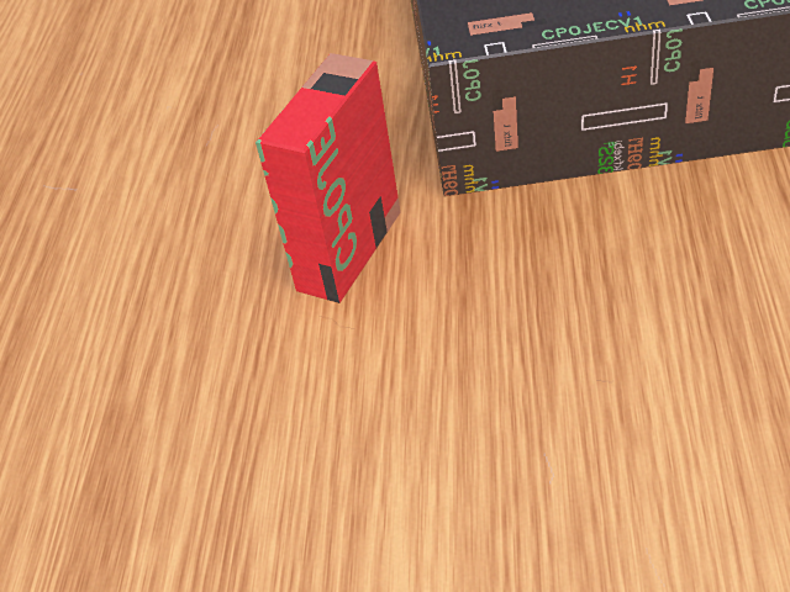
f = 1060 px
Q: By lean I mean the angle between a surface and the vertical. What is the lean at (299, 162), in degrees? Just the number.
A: 0
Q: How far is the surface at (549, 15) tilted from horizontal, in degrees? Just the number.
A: 0
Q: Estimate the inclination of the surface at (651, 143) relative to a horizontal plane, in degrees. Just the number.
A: 90
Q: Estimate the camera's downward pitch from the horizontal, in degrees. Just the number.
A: 46
